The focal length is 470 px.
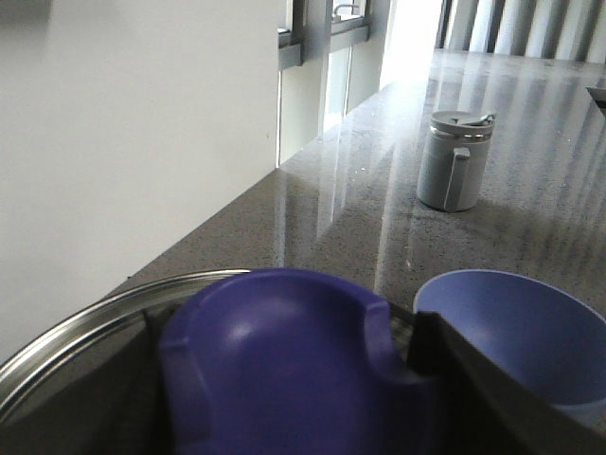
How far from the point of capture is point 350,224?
0.61m

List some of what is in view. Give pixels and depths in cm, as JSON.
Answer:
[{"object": "purple-blue lid knob", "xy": [284, 371], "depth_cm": 9.3}, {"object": "grey lidded mug", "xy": [454, 161], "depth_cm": 60.7}, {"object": "blue bowl", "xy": [530, 333], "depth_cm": 38.7}]

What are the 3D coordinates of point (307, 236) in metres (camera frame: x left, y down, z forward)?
(-0.005, 0.034, 0.571)

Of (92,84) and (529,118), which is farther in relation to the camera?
(529,118)

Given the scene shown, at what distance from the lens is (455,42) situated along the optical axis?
219.2 cm

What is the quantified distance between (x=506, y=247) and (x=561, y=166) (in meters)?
0.35

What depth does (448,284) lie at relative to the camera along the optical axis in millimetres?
399

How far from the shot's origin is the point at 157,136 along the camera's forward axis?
46.6 cm

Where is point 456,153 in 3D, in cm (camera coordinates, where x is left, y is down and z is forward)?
(-19.7, -7.1, 60.4)

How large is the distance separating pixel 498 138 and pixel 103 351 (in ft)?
3.02

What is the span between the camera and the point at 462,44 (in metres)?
2.18

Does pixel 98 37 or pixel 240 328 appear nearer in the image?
pixel 240 328

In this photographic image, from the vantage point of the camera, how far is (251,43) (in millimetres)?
598

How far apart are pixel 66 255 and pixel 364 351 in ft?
1.19

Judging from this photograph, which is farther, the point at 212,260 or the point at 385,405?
the point at 212,260

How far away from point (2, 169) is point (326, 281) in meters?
0.30

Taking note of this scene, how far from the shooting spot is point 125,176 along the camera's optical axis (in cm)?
43.5

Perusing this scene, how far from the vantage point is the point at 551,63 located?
191.2 centimetres
